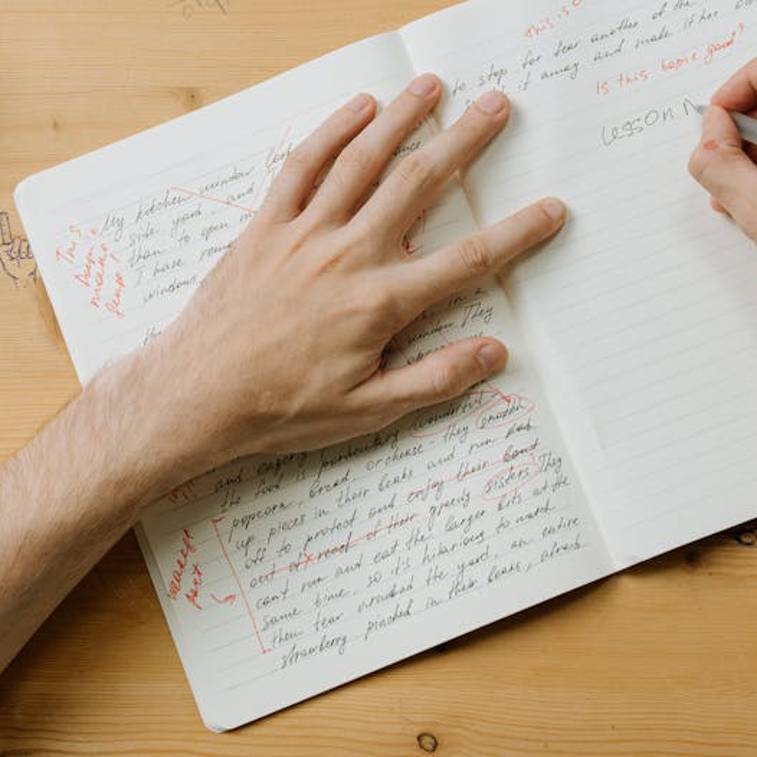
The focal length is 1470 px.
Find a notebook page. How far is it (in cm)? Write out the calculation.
Location: (343, 507)
Endpoints: (154, 133), (431, 642)
Size in the image = √((431 - 154)² + (642 - 133)²) = 579 px
Actual size ≈ 25.1 cm
Distance = focal length × actual size / size in the image = 1470 × 25.1 / 579 = 63.7 cm
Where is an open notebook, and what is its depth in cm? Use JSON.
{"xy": [574, 317], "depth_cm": 64.1}
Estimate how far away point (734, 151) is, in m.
0.617
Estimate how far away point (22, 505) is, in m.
0.608
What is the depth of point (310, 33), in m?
0.666
